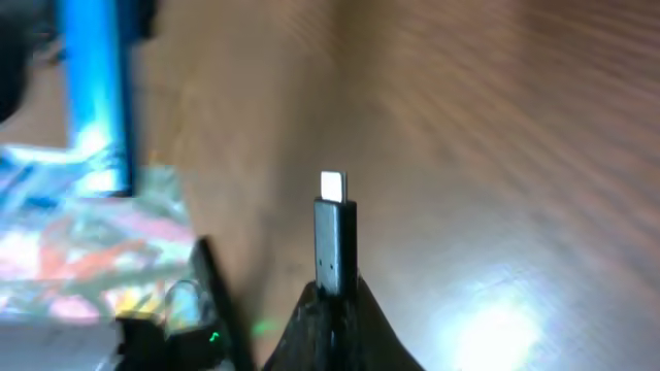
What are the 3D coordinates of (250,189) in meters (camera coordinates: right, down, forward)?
(-0.116, 0.008, 0.506)

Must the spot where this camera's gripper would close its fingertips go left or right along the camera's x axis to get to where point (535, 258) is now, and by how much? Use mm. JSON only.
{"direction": "right", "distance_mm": 124}

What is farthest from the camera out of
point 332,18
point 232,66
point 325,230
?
point 232,66

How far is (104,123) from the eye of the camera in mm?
105

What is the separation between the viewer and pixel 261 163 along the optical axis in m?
0.481

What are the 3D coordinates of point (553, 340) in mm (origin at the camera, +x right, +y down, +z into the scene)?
(128, 89, 187)

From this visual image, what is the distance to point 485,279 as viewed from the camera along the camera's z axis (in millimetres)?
220

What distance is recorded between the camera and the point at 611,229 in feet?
0.560

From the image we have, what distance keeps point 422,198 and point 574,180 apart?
102 millimetres

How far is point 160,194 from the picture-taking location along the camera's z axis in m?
0.953

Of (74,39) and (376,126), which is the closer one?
(74,39)

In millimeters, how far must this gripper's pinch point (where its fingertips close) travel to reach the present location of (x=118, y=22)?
109

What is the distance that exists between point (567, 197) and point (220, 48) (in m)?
0.643

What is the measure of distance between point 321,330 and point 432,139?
0.705 ft

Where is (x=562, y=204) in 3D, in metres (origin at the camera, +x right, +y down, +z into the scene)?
(0.134, 0.012, 0.188)

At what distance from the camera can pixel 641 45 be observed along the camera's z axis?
0.547ft

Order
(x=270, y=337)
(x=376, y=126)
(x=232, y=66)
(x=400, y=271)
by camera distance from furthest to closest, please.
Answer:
(x=232, y=66), (x=270, y=337), (x=376, y=126), (x=400, y=271)

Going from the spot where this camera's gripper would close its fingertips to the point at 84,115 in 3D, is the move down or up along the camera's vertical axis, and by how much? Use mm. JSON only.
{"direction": "up", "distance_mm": 57}

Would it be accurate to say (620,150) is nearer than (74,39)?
No

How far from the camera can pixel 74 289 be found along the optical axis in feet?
3.341

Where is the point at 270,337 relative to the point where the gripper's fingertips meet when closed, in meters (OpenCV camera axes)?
(-0.072, 0.162, 0.333)

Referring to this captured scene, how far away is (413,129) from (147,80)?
0.795 m

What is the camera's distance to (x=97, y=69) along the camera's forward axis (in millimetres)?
104

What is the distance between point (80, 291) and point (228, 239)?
0.807 meters

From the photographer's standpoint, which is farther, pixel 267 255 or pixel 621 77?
pixel 267 255

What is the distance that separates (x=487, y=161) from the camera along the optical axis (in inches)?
8.82

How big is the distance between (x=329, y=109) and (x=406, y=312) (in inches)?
8.53
